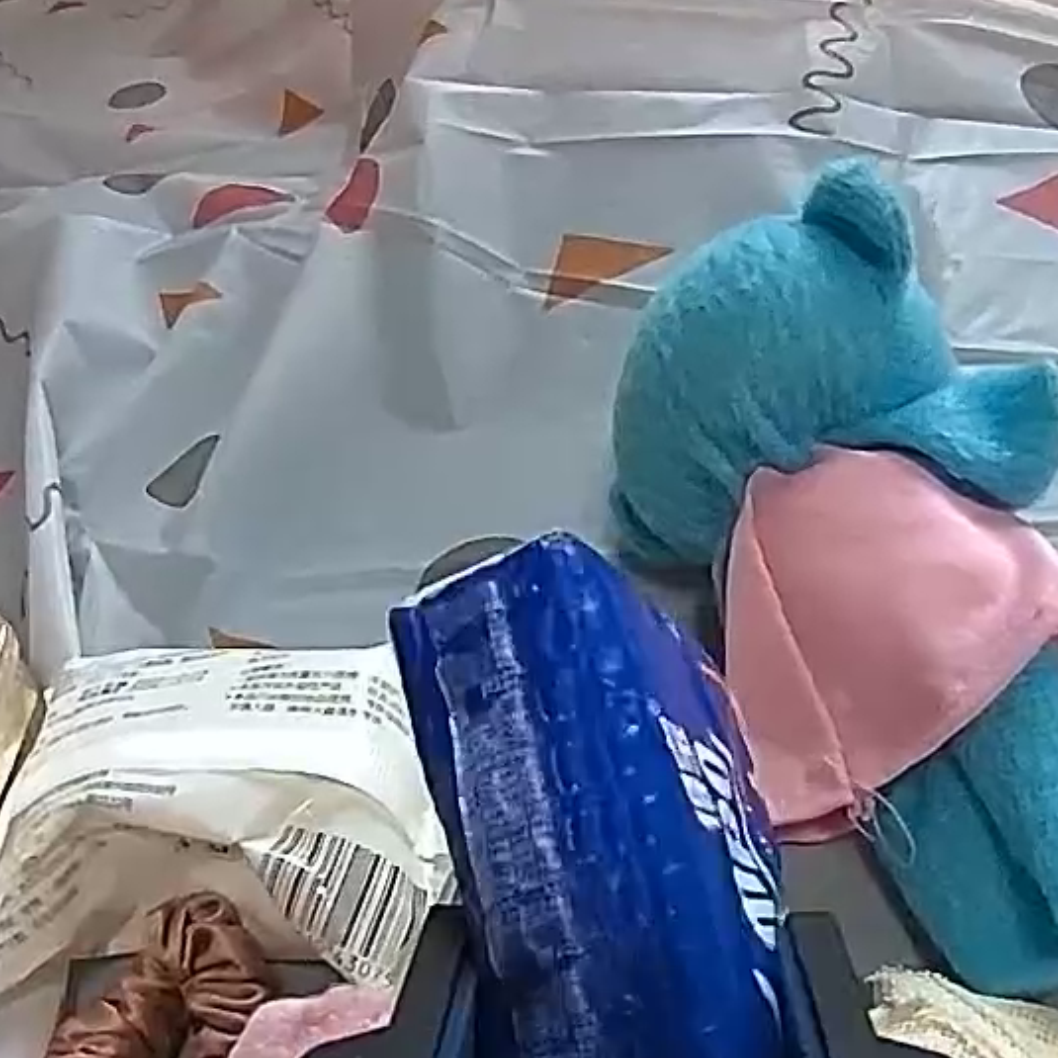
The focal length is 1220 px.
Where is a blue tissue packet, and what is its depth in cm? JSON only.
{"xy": [584, 920], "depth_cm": 10.3}
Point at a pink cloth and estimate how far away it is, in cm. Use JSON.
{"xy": [873, 641], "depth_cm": 19.2}
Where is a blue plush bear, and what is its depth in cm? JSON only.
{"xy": [815, 465], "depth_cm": 20.8}
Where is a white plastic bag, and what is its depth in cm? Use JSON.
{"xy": [198, 782], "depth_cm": 19.4}
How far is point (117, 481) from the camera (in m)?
0.296
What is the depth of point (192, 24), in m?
0.593
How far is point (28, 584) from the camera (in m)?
0.271
